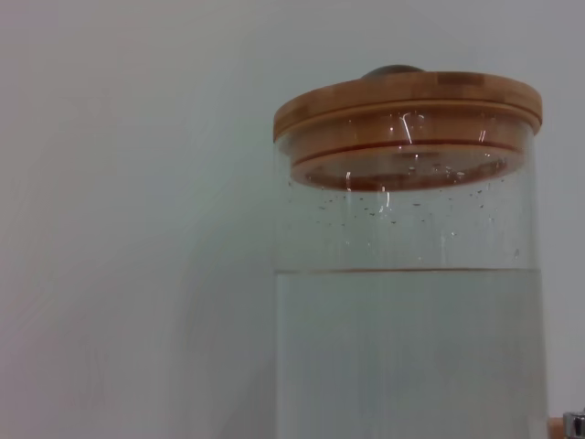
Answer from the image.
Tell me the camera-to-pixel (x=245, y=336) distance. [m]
About 0.434 metres from the camera.
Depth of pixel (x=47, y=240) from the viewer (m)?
Approximately 0.414 metres.
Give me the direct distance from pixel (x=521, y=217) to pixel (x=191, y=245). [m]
0.301 metres or so.
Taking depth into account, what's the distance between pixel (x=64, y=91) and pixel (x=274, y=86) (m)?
Roughly 0.165 metres.
